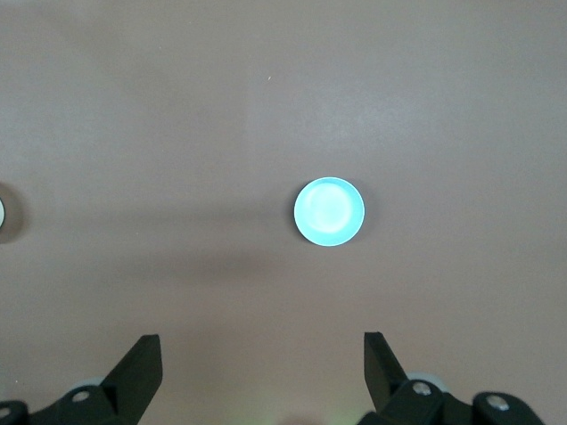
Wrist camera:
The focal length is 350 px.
### Tell me if pixel 180,185 is beyond 50 in from the camera.
no

### What depth does the camera see the white bowl near 1,216 at, in inches? Leave out the unit.
25.6

### distance from camera to pixel 501,118, in inches? Leave out the unit.
23.6

### In this picture, how far from the camera is the blue bowl near 329,212, in inches? Leave out the unit.
24.7

### Camera-to-pixel 211,350 range, in inches? Leave out the unit.
27.3

### Along the viewing direction, how far away is pixel 519,255, in inches? Leave out the unit.
25.1

